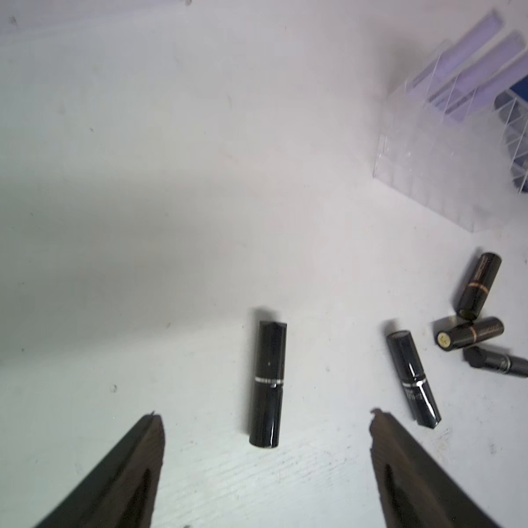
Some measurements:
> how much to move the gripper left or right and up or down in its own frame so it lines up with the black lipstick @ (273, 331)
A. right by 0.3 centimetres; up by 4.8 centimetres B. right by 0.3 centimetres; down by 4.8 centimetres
B
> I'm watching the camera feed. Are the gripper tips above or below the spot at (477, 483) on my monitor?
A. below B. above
B
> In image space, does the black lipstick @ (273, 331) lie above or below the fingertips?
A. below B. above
B
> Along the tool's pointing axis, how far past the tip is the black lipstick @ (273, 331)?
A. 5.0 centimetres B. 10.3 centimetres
B
